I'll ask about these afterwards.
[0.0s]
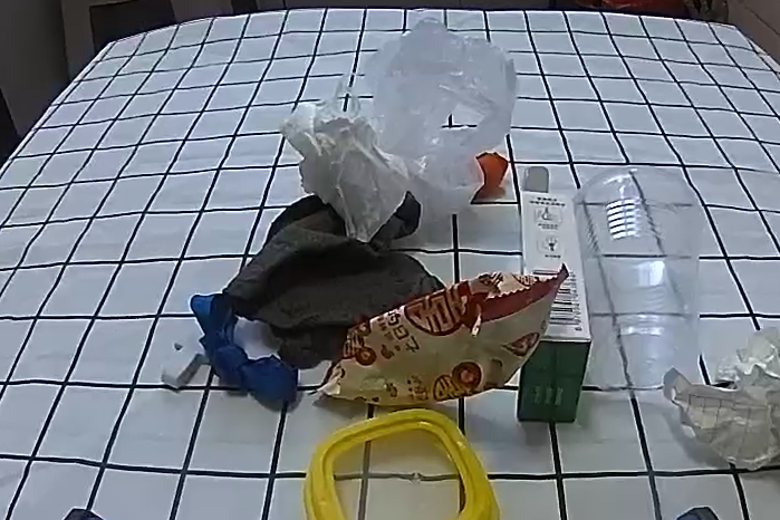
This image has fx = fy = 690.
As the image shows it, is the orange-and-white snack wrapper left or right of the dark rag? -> right
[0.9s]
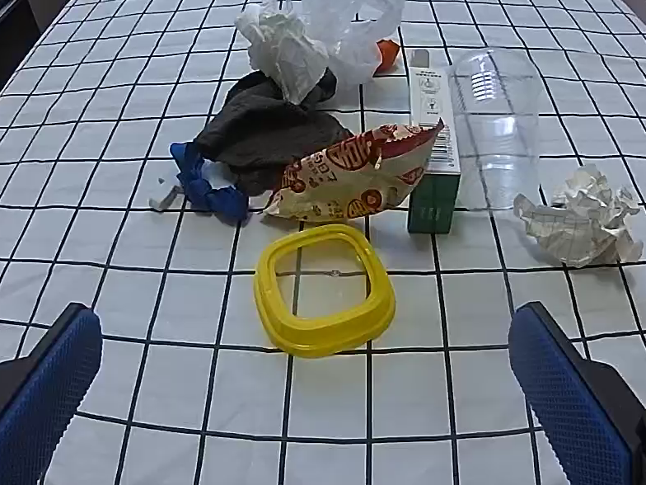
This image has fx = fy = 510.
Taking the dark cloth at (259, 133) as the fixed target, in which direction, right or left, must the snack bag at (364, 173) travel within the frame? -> left
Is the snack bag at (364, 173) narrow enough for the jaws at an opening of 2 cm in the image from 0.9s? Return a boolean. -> false
